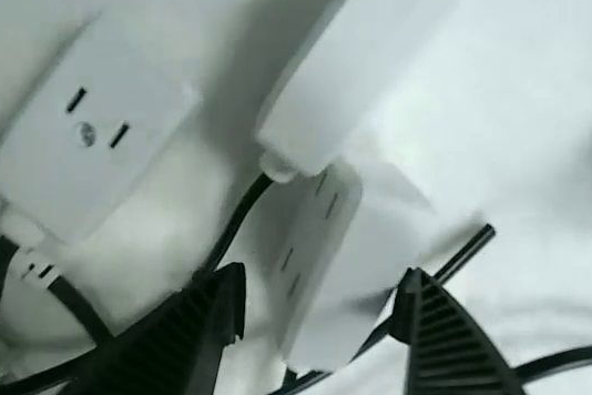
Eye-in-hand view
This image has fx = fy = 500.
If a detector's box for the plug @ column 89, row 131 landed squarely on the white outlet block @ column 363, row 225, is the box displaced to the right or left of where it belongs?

right

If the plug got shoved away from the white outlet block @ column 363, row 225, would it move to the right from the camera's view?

no

